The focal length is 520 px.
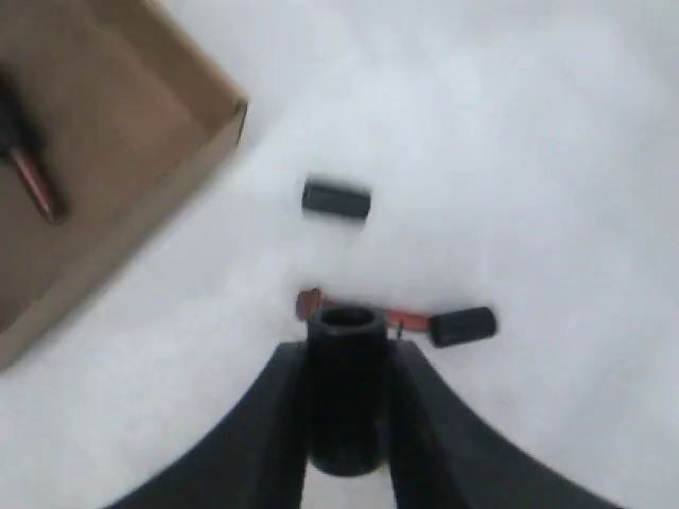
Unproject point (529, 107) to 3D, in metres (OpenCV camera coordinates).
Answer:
(0.138, -0.090, 0.365)

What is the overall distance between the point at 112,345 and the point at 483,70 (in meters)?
0.288

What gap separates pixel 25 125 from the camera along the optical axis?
25.6 cm

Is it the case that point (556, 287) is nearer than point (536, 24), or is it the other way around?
point (556, 287)

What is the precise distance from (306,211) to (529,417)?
0.583 feet

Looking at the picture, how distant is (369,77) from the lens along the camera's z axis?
330 millimetres

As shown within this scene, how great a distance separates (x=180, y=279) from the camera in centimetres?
26.5

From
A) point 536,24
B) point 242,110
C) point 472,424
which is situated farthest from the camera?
point 536,24

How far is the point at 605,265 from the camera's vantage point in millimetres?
352

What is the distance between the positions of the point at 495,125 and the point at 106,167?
245mm

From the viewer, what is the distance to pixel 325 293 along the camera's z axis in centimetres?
28.7

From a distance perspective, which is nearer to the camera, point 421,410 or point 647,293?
point 421,410

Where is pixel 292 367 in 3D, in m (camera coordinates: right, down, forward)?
(-0.008, 0.025, 0.099)

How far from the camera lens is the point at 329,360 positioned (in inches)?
4.01

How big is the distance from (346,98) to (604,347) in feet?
0.747

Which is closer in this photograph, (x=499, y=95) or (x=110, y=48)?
(x=110, y=48)

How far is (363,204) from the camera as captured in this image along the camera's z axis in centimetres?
28.8

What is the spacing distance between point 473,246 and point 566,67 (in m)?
0.165

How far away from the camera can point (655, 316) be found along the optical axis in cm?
35.4

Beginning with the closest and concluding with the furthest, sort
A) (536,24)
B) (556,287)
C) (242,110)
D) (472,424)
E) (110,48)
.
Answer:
(472,424), (242,110), (110,48), (556,287), (536,24)

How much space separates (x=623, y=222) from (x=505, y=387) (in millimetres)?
153

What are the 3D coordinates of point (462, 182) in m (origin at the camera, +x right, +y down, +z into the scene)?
(0.083, -0.034, 0.333)

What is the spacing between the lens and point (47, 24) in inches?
10.73
